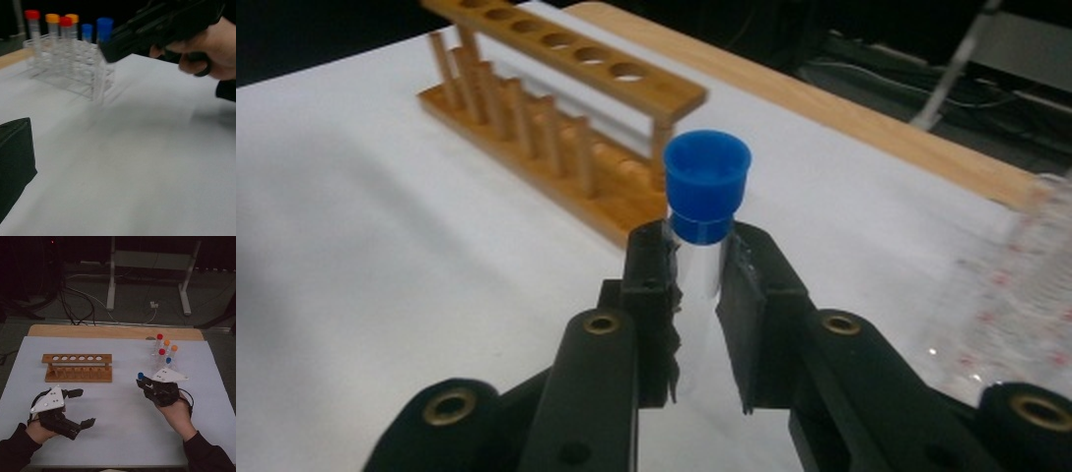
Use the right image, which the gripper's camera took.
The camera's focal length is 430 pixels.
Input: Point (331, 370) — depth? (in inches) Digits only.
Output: 8.2
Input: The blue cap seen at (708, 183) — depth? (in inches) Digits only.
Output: 2.6
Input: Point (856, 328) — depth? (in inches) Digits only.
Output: 2.7
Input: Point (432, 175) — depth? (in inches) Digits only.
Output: 12.1
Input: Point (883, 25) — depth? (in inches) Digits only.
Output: 73.7
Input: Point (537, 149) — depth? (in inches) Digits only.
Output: 12.0
